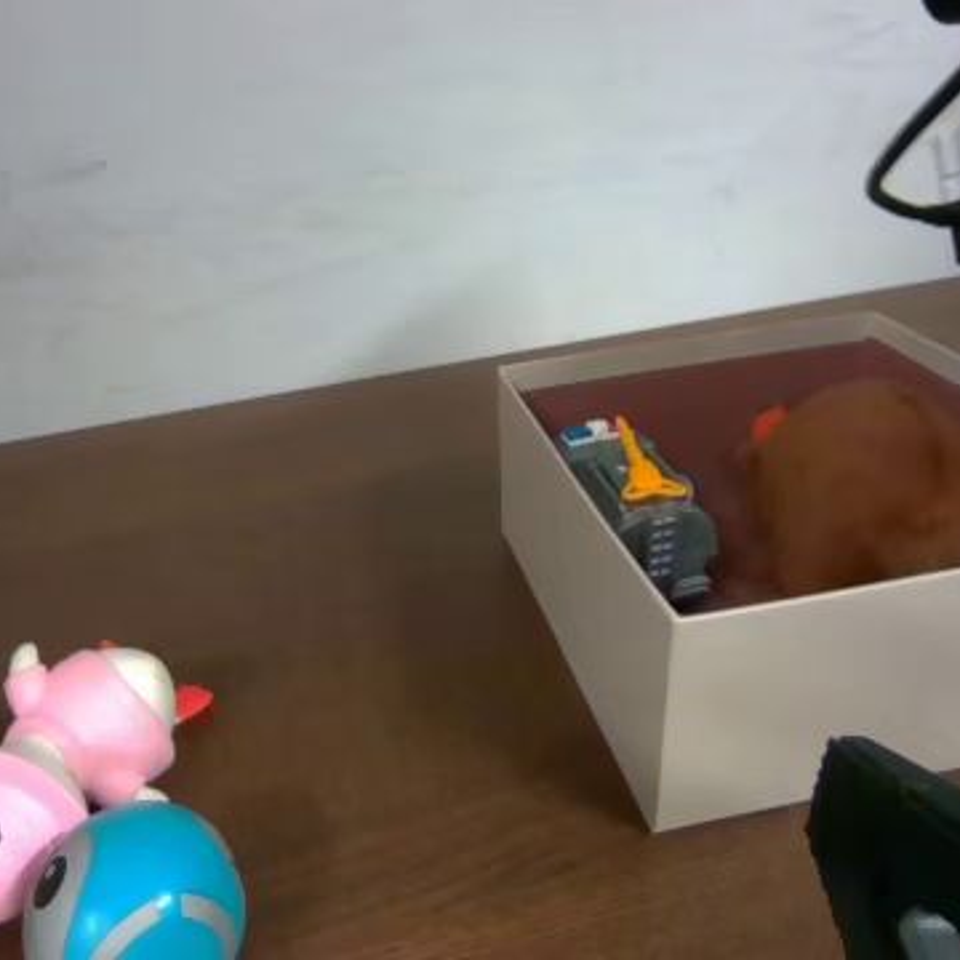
In the left-right direction, the pink toy at (100, 708) is displaced from the claw by 0.108 meters left.
In the left-right direction, the brown plush at (881, 497) is displaced from the claw by 0.182 meters right.
In the left-right direction, the blue ball at (134, 894) is displaced from the claw by 0.069 meters left.
In the gripper frame, the vertical correction needed to align with the blue ball at (134, 894) is 0.119 meters down.
